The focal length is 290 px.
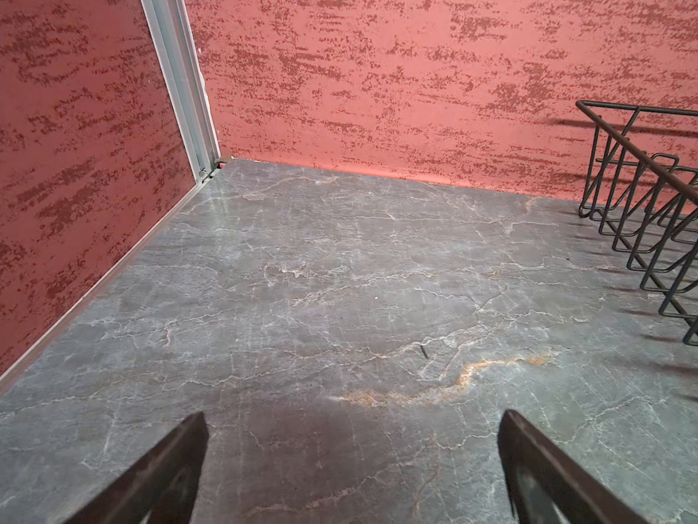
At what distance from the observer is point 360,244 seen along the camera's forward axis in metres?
0.314

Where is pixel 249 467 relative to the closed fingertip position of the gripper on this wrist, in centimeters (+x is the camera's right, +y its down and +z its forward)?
(-5.7, 6.0, 7.6)

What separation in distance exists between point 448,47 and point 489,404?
353mm

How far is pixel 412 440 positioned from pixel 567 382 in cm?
12.6

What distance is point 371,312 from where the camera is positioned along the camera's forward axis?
0.252 m

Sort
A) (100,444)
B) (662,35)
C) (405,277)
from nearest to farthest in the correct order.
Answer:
(100,444) → (405,277) → (662,35)

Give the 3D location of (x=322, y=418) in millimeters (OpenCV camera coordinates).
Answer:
(-17, 94, 191)

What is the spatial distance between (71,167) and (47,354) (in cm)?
16.8

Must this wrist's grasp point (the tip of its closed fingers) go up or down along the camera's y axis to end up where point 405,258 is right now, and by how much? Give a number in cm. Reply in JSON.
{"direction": "up", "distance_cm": 5.4}

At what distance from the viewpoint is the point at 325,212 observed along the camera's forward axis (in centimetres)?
35.3

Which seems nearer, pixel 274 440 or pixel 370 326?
pixel 274 440

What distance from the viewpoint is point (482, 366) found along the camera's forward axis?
22.1cm

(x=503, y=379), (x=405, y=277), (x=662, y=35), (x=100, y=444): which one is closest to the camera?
(x=100, y=444)

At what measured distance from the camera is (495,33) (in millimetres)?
325

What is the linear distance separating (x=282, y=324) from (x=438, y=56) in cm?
33.6

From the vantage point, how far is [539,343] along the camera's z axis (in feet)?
0.776

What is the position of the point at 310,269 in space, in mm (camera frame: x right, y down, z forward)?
(-37, 7, 285)

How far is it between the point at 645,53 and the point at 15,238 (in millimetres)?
632

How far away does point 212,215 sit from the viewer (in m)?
0.338

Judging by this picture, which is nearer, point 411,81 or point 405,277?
point 405,277

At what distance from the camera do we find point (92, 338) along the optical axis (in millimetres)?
223

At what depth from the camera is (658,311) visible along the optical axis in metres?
0.262

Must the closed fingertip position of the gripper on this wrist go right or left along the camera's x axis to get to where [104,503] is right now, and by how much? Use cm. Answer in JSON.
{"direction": "left", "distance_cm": 5.2}

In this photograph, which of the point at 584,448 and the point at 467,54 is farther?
the point at 467,54

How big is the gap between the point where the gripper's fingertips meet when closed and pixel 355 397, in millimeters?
113

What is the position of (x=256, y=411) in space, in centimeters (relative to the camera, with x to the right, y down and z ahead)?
(-6.0, 9.0, 19.1)

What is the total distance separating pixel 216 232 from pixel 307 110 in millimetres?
211
